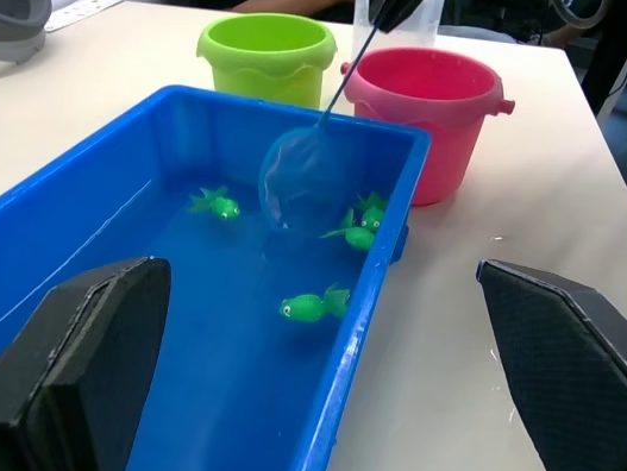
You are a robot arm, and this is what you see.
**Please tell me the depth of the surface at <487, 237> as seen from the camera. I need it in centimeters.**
~32.9cm

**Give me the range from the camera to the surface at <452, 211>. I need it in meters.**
~0.349m

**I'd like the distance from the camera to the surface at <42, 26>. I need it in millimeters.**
~569mm

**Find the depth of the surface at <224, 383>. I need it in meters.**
~0.212m

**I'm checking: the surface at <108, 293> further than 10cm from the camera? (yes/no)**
no

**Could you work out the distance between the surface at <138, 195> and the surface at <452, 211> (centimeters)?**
~22.3cm

